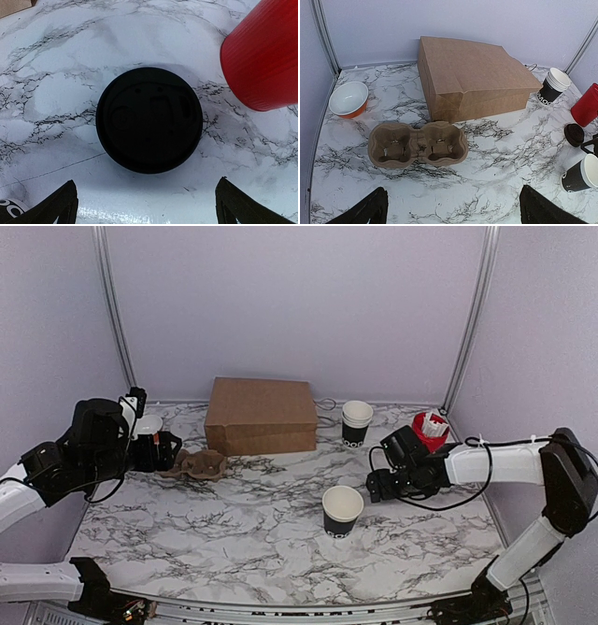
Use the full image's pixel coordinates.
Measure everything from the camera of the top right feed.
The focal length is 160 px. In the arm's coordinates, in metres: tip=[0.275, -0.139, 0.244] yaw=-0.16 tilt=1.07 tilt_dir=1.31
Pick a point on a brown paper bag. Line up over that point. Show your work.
Brown paper bag: at (472, 77)
Spot straight below the gripper: (435, 209)
Gap right in the picture ~ 0.070 m
Gap up in the picture ~ 0.272 m
Picture right, in the arm's axes = (cos(yaw), sin(yaw)) = (cos(-0.16), sin(-0.16)) = (0.987, -0.159)
Picture up, in the arm's axes = (-sin(yaw), cos(yaw)) = (0.159, 0.987)
Move = gap right * picture right + gap up * picture up = 0.070 * (0.987, -0.159) + 0.272 * (0.159, 0.987) = (0.112, 0.257) m
New position = tip + move = (0.275, -0.139) + (0.112, 0.257) = (0.387, 0.118) m
Length of the move = sqrt(0.112**2 + 0.257**2) = 0.280 m
Lined up already (within 0.02 m)? 0.280 >= 0.02, so no
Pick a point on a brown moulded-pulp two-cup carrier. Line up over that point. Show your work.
Brown moulded-pulp two-cup carrier: at (417, 147)
Spot straight below the gripper: (435, 209)
Gap right in the picture ~ -0.042 m
Gap up in the picture ~ 0.122 m
Picture right, in the arm's axes = (cos(yaw), sin(yaw)) = (cos(-0.16), sin(-0.16)) = (0.987, -0.159)
Picture up, in the arm's axes = (-sin(yaw), cos(yaw)) = (0.159, 0.987)
Move = gap right * picture right + gap up * picture up = -0.042 * (0.987, -0.159) + 0.122 * (0.159, 0.987) = (-0.022, 0.127) m
New position = tip + move = (0.275, -0.139) + (-0.022, 0.127) = (0.253, -0.012) m
Length of the move = sqrt((-0.022)**2 + 0.127**2) = 0.129 m
Lined up already (within 0.02 m)? 0.129 >= 0.02, so no
